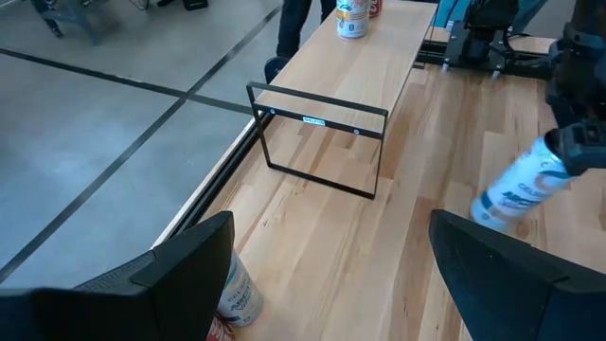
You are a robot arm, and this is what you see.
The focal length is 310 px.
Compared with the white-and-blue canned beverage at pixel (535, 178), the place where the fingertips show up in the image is lower.
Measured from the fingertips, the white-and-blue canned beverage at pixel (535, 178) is 34.3 centimeters away.
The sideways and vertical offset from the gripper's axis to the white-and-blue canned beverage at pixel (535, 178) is 25.0 centimeters to the right and 6.7 centimeters down.
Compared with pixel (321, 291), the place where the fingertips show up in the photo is higher.
